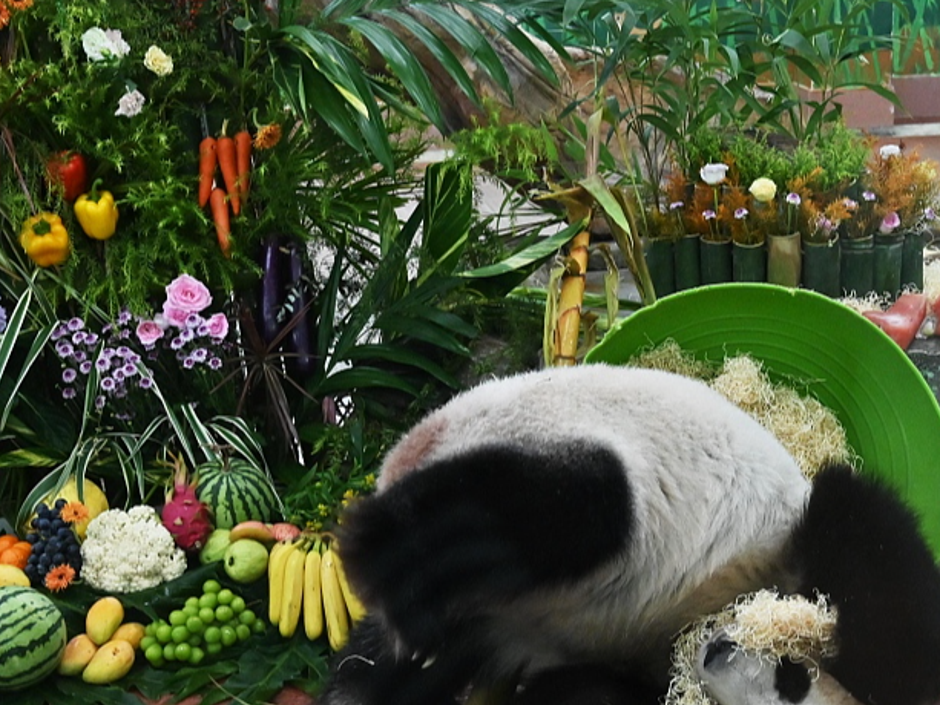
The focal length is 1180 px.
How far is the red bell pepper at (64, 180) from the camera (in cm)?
293.9
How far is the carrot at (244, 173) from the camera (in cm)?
300.4
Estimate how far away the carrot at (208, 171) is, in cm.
298.2
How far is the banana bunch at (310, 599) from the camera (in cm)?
260.9
